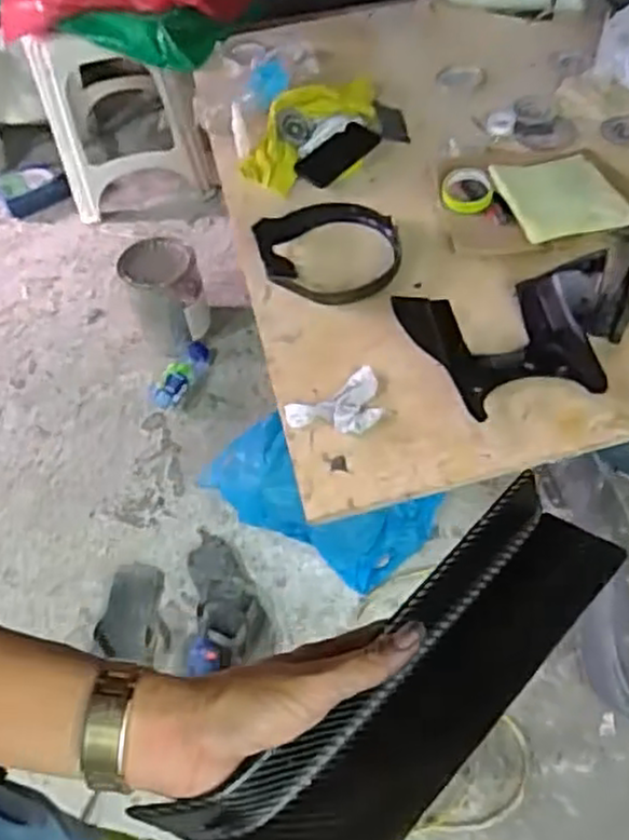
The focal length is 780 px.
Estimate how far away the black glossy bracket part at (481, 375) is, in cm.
115.5
